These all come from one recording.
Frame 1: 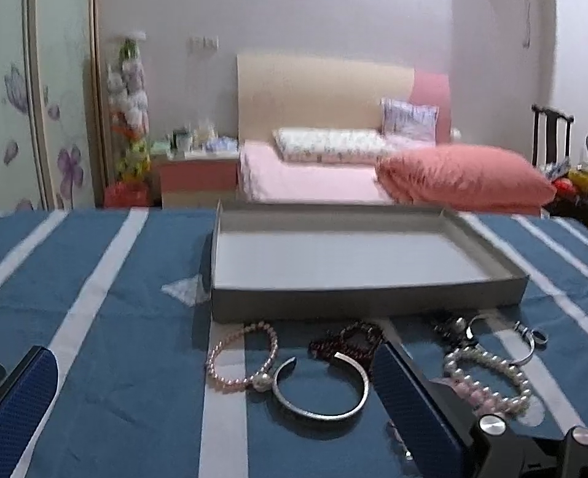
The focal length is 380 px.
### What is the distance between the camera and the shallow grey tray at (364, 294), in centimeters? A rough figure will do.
31 cm

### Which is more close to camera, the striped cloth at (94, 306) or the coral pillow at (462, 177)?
The striped cloth

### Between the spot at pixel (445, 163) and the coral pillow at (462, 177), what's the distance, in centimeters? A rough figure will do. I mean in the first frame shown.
9 cm

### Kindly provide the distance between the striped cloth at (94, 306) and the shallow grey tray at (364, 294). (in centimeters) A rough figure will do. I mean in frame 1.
24 cm

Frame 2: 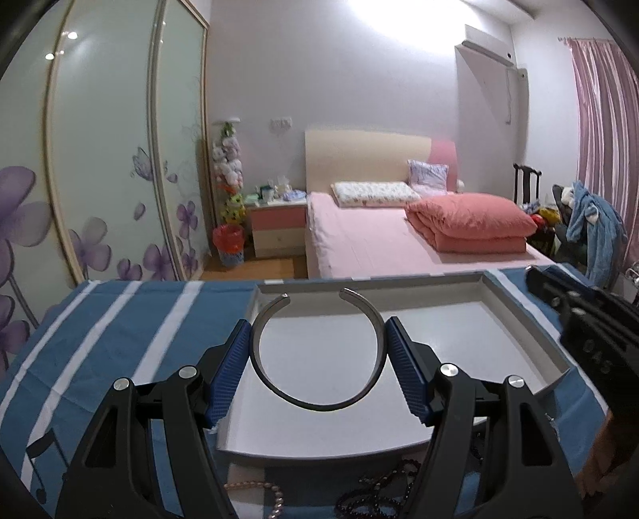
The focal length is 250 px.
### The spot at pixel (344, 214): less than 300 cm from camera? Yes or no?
Yes

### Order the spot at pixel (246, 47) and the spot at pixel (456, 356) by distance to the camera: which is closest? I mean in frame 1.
The spot at pixel (456, 356)

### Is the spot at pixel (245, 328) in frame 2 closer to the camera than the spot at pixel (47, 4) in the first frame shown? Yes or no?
Yes

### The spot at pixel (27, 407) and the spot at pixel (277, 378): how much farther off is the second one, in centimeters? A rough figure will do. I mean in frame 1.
18 cm

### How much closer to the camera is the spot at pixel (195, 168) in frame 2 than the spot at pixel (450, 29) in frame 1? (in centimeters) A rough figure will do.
59 cm

